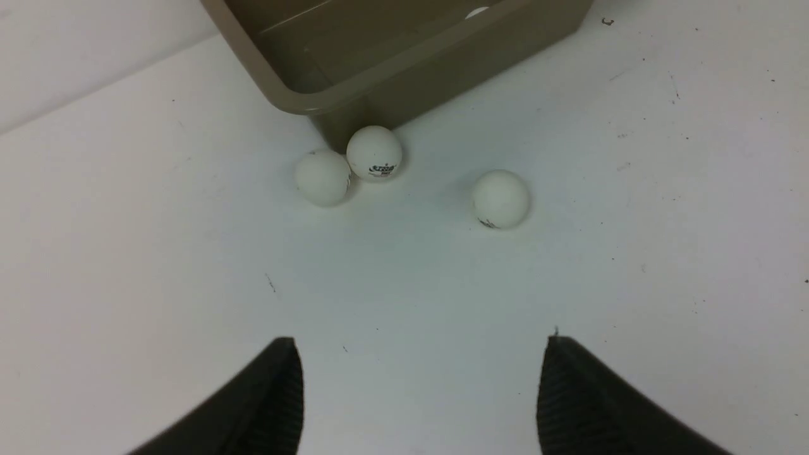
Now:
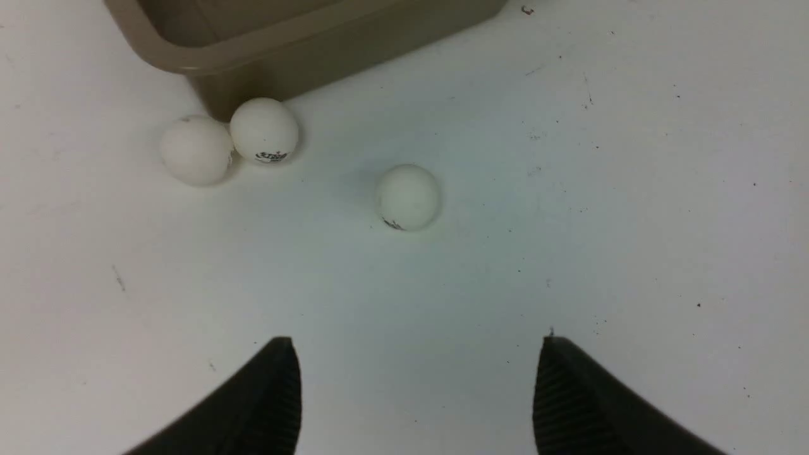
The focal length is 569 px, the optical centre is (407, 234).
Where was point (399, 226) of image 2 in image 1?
[493, 225]
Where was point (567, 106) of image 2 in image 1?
[653, 103]
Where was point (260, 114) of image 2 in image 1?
[368, 138]
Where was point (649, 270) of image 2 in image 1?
[748, 250]
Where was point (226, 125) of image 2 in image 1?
[344, 154]
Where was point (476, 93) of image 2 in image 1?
[562, 102]
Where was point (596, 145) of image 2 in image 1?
[686, 136]
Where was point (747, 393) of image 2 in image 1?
out of view
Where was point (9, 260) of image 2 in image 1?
[188, 273]
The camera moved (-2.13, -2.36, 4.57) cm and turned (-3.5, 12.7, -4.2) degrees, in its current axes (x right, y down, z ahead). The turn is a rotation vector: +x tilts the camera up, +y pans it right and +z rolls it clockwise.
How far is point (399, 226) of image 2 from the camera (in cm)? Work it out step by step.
In image 1: (493, 225)
Lens distortion: small
Corrected for the turn = (493, 225) rotated by (3.5, -12.7, 4.2) degrees = (368, 192)
Disparity in y = 192 - 226 = -34 px
Pixels from centre = 192 - 234 = -42 px
Depth = (focal length * move down - pixels from centre * move ahead) / disparity = (569 * (-2.36) - (-42) * 4.57) / (-34) = (-1342.84 - (-191.94)) / (-34) = -1150.9 / (-34) = 33.9 cm
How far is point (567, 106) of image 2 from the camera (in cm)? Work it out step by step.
In image 1: (653, 103)
Lens distortion: small
Corrected for the turn = (653, 103) rotated by (3.5, -12.7, 4.2) degrees = (526, 89)
Disparity in x = 526 - 567 = -41 px
Pixels from centre = 526 - 407 = 119 px
Depth = (focal length * move right - pixels from centre * move ahead) / disparity = (569 * (-2.13) - 119 * 4.57) / (-41) = (-1211.97 - 543.83) / (-41) = -1755.8 / (-41) = 42.8 cm
